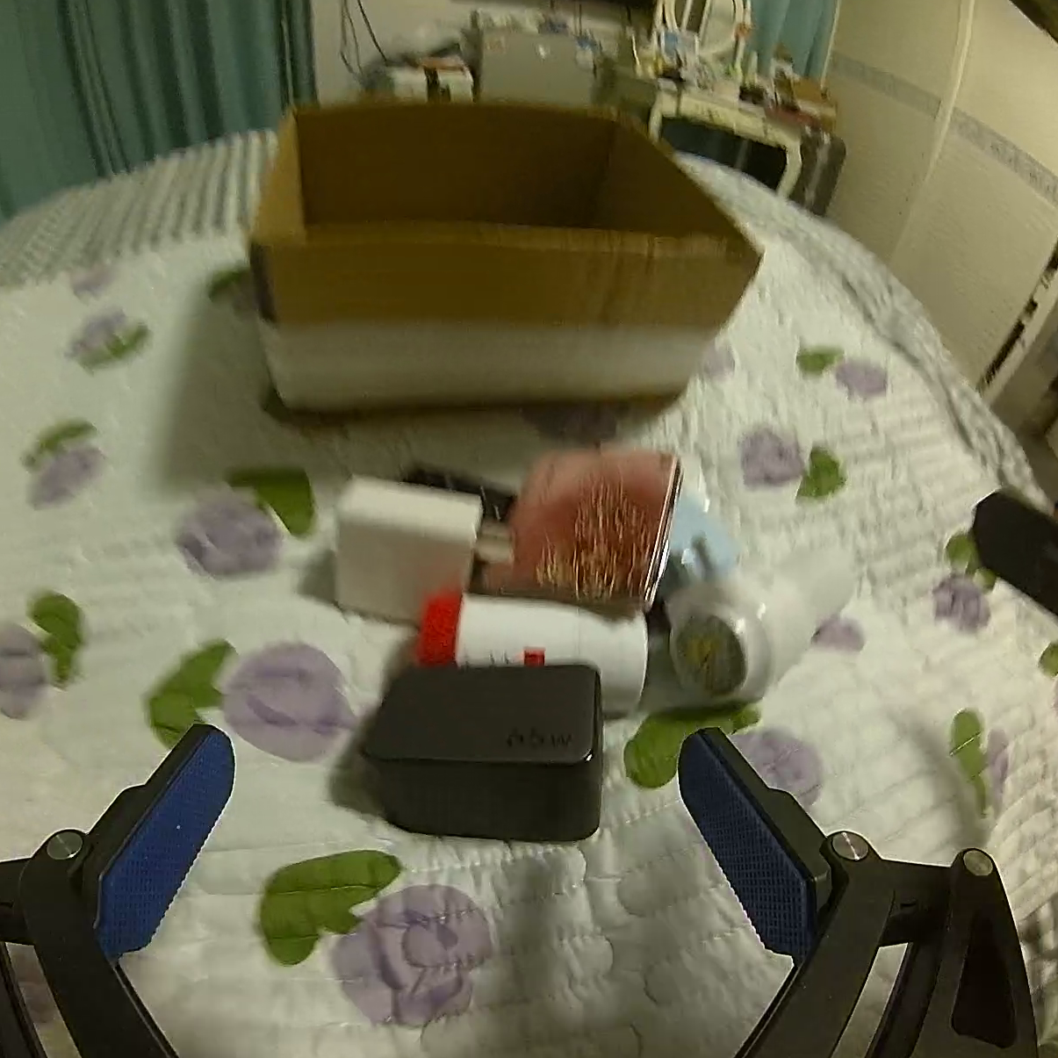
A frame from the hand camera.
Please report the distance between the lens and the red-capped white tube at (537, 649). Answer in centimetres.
Its depth is about 17.3 centimetres.
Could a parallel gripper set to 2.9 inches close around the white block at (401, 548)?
yes
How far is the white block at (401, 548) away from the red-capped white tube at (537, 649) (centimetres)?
Close to 6.1 centimetres.
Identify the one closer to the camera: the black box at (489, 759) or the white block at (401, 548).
Going with the black box.
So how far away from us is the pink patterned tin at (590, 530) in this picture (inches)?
7.6 inches from the camera.
